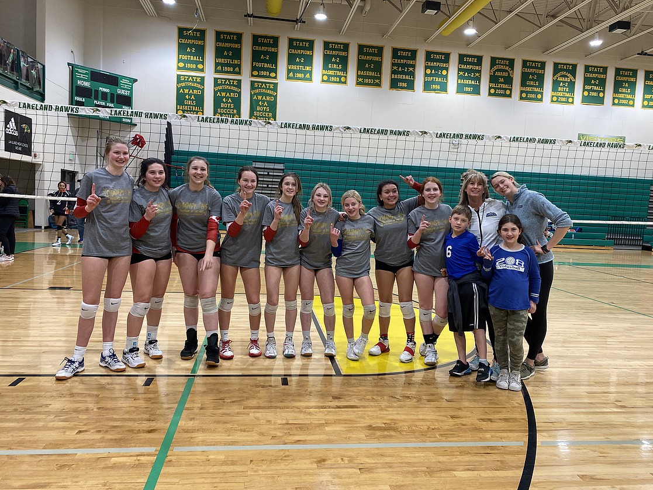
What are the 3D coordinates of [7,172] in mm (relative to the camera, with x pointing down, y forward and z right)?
(-2079, 13541, -9094)

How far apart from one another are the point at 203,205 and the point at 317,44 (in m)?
13.2

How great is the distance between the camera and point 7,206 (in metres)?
7.92

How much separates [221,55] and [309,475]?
48.5 feet

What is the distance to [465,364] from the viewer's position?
12.1 feet

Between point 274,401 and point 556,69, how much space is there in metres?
16.9

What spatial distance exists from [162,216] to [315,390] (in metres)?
1.66

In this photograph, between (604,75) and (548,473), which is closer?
(548,473)

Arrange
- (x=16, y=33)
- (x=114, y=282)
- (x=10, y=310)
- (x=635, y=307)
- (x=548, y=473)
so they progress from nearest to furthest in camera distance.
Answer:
(x=548, y=473), (x=114, y=282), (x=10, y=310), (x=635, y=307), (x=16, y=33)

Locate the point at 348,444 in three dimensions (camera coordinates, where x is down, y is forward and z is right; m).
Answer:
(1.09, 2.57, 0.12)

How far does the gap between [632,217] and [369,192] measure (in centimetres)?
950

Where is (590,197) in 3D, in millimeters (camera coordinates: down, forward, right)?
(-1647, 16135, 9111)

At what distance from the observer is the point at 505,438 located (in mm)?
2705

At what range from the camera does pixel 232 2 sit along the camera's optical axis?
580 inches

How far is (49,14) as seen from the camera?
1274 cm

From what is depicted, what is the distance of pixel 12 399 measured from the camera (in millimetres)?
2973

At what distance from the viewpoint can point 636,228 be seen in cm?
1643

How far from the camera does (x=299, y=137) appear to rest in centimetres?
1509

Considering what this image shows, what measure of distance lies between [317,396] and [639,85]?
1847 cm

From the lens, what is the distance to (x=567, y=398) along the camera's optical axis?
3.35m

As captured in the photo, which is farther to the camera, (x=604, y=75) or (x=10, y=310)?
(x=604, y=75)

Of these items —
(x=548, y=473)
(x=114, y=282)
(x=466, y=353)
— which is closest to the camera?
(x=548, y=473)

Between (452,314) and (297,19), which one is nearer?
(452,314)
